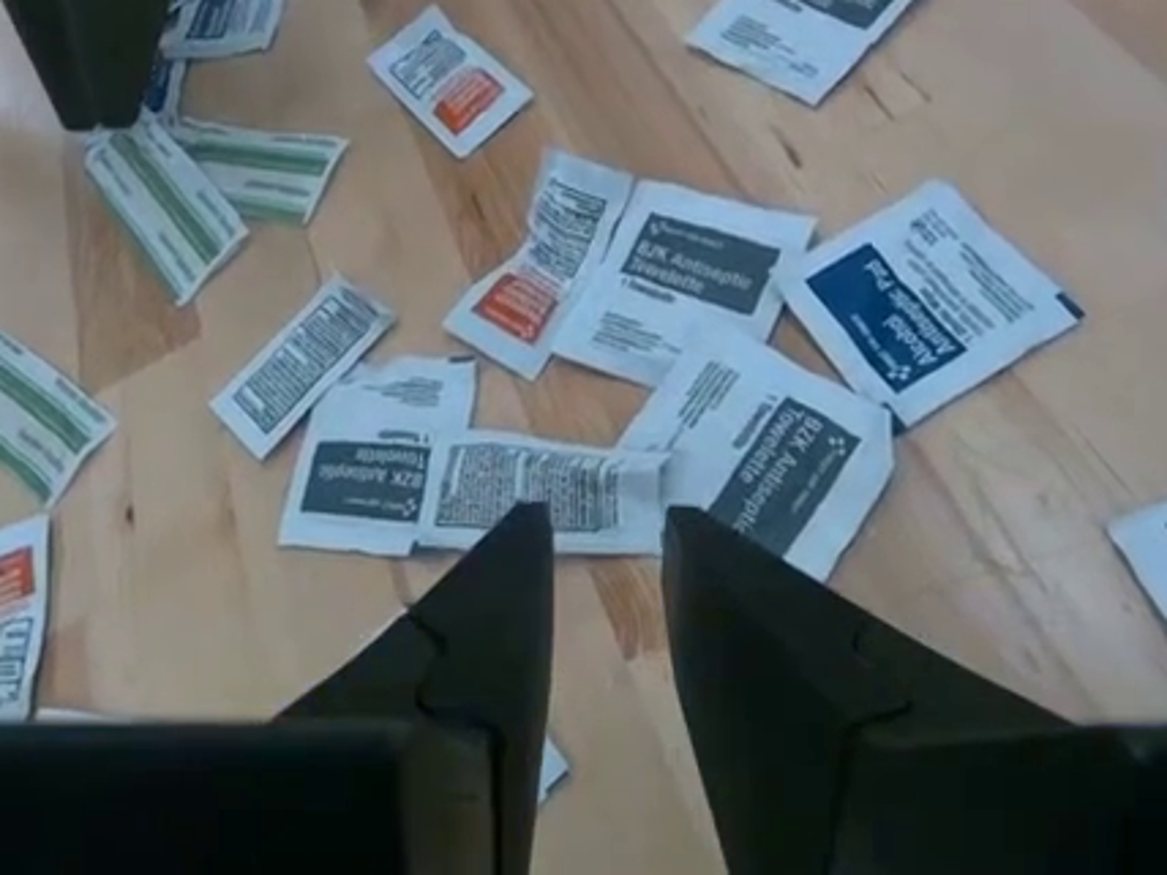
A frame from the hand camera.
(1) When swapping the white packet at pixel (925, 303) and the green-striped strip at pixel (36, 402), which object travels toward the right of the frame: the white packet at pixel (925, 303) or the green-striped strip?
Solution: The green-striped strip.
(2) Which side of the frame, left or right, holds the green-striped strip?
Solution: Left.
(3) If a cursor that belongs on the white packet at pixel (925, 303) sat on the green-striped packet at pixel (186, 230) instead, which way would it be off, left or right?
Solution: Left.
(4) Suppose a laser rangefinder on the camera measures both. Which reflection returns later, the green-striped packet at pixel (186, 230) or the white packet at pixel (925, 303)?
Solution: The green-striped packet.
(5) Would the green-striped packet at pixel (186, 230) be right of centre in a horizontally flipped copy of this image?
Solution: Yes.
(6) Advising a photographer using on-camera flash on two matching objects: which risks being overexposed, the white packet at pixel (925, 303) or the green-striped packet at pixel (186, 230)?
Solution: The white packet.
